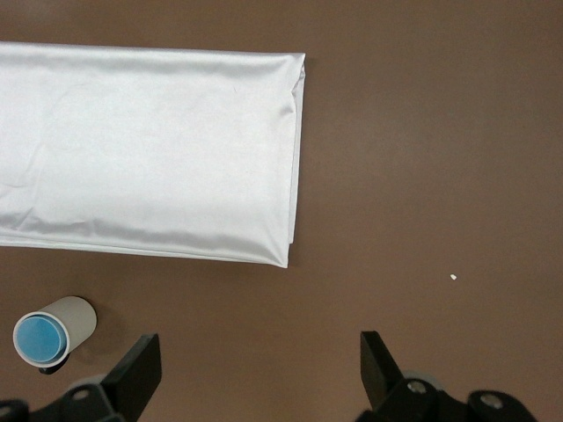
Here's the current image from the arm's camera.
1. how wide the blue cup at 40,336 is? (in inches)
Looks like 3.0 in.
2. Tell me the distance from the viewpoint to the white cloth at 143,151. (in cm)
It's 58.3 cm away.
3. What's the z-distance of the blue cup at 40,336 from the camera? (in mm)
About 537 mm from the camera.
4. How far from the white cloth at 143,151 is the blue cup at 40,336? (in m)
0.340 m or so.
